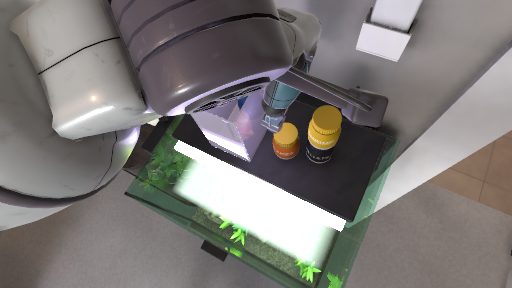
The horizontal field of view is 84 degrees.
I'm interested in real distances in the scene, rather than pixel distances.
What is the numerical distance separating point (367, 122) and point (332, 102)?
2.7 centimetres

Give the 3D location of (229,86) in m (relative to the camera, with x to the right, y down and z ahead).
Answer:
(-0.012, -0.026, 0.131)

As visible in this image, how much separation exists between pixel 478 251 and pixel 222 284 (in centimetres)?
138.8

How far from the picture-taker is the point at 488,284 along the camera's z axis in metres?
1.450

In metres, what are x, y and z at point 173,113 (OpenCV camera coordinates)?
(-0.044, -0.016, 0.153)

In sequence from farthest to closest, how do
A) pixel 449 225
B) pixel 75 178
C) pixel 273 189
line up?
pixel 449 225
pixel 273 189
pixel 75 178

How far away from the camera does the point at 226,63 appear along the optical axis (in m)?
0.116

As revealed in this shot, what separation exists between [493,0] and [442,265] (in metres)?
1.622

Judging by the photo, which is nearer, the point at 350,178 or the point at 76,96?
the point at 76,96

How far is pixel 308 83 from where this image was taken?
0.614ft

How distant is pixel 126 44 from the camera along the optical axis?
5.31 inches

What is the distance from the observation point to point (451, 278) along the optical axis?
58.20 inches

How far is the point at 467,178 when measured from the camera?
165.7 cm

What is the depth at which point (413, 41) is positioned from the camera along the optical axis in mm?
386

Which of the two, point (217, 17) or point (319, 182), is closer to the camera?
point (217, 17)

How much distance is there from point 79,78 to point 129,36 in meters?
0.033

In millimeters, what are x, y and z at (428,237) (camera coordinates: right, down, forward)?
(947, 514, 1564)

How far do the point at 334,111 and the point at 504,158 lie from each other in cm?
184.2

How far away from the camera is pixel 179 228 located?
1.741 meters

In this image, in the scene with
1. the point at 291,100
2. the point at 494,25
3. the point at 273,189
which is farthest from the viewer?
the point at 273,189

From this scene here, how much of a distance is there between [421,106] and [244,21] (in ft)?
1.542

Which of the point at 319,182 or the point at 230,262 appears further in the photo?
the point at 230,262

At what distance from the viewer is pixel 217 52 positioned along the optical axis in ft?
0.378
